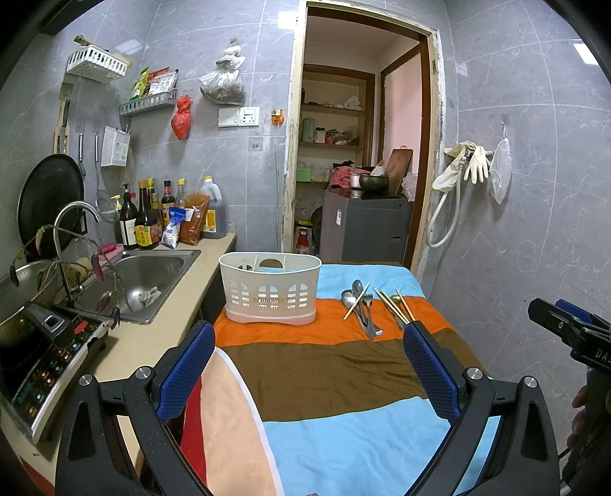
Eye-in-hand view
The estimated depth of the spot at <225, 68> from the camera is 66.6cm.
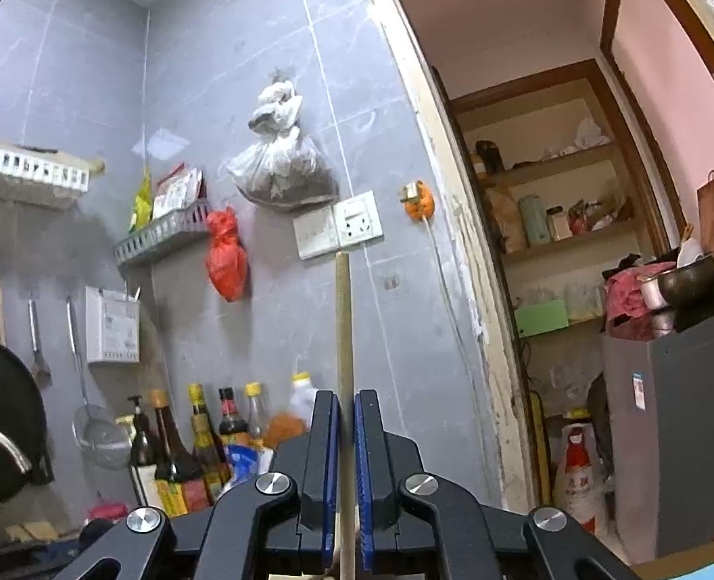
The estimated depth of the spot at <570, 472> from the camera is 137.0cm.
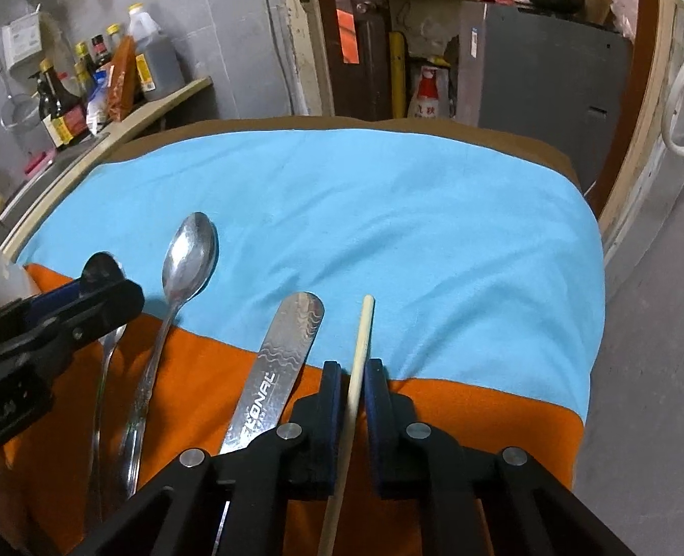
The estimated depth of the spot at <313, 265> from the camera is 15.2cm.
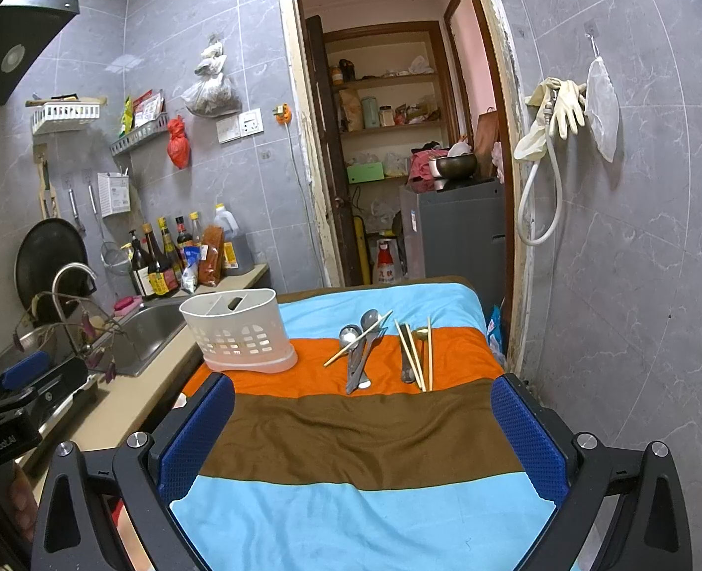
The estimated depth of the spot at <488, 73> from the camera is 121.4cm.
